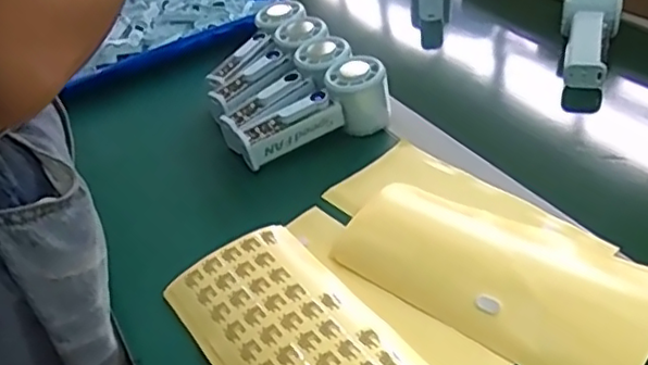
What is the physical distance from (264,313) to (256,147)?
0.19 meters

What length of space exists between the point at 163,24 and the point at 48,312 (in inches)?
19.59

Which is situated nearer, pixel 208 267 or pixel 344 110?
pixel 208 267

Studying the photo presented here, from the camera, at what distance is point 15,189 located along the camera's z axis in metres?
0.42

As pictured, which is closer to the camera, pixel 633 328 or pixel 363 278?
pixel 633 328

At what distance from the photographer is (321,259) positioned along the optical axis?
51.2cm

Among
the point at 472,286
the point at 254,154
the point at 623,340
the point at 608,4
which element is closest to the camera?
the point at 623,340

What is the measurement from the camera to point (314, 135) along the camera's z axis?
62.7 cm

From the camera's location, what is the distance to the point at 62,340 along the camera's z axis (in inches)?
17.31

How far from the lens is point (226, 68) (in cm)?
70.4

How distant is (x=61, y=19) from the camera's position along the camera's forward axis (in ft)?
1.11

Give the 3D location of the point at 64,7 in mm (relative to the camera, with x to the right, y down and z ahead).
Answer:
(-136, -92, 345)

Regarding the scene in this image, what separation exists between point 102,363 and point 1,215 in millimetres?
131

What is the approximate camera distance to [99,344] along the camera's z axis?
0.46 m

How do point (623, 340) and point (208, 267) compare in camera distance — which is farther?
point (208, 267)

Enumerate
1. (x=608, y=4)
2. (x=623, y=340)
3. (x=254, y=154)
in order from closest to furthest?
1. (x=623, y=340)
2. (x=254, y=154)
3. (x=608, y=4)

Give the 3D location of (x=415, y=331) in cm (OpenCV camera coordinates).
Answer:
(6.2, 10.1, 44.5)

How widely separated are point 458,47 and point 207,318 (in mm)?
749

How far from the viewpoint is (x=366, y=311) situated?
0.46m

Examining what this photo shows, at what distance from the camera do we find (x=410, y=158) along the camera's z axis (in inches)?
23.66

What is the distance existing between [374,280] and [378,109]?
0.687ft

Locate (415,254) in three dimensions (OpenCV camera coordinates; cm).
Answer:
(6.9, 5.5, 49.7)

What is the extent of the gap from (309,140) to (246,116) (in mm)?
66
